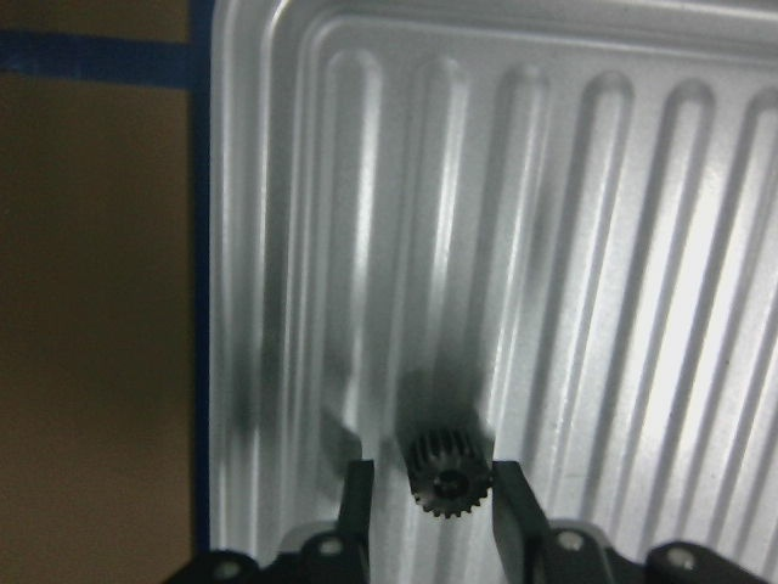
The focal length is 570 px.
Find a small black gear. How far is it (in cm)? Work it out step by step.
Location: (450, 475)
Endpoints: (426, 432), (466, 512)
Span in the image = √((466 - 426)² + (512 - 432)²) = 89 px
Real span ≈ 2.3 cm
Depth = focal length · real span / span in the image = 570 · 2.3 / 89 = 14.7 cm
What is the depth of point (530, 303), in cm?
14.8
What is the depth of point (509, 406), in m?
0.156
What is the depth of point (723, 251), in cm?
14.6
